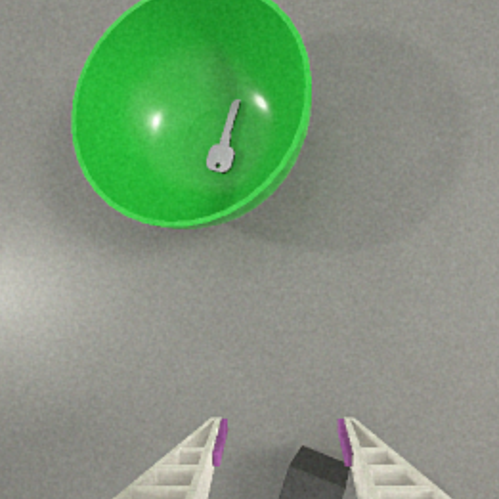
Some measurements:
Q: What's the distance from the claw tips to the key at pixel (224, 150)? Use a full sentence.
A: Distance from the claw tips to the key at pixel (224, 150) is estimated at 210 mm.
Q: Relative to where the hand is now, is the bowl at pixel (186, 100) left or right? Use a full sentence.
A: For alignment with the bowl at pixel (186, 100), the direction of travel is left.
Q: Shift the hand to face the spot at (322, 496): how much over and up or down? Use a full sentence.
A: Relative to where the gripper currently aims, the spot at (322, 496) lies 20 mm right and 82 mm down.
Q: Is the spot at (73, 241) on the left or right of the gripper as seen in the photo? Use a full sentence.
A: To bring the tool in line with the spot at (73, 241), nudge it left.
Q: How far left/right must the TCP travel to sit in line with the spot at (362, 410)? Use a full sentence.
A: Lining my fingers up with the spot at (362, 410) takes a sideways move of 49 mm right.
